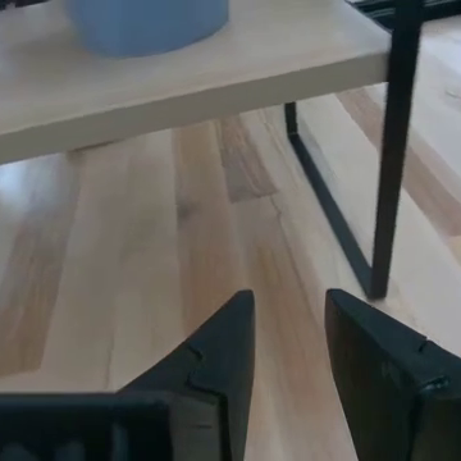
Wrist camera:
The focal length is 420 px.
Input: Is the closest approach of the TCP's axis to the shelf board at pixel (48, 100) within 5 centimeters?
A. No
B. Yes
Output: A.
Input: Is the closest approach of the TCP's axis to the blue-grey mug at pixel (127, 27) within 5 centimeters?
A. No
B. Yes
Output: A.
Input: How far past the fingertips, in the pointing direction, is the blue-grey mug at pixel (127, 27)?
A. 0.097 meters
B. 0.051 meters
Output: A.
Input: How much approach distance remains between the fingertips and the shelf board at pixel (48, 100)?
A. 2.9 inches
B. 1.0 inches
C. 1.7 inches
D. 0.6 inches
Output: A.
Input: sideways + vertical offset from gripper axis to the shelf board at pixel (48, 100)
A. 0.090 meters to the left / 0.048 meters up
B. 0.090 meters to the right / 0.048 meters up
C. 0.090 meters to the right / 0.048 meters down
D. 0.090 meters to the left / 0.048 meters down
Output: A.
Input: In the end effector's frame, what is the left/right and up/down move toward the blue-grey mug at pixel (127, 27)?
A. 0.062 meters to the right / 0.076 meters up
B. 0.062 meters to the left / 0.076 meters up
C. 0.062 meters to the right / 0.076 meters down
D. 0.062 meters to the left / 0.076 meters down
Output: B.
